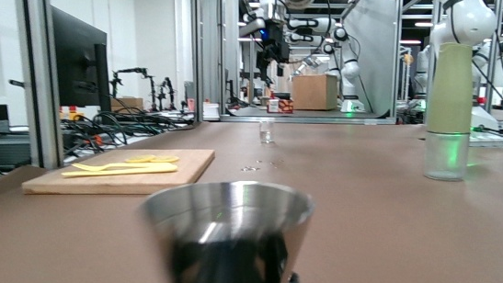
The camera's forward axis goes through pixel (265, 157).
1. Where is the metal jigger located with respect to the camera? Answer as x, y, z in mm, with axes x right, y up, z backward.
[-11, -23, -103]
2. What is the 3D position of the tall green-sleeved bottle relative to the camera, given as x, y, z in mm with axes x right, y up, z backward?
[311, 91, -600]
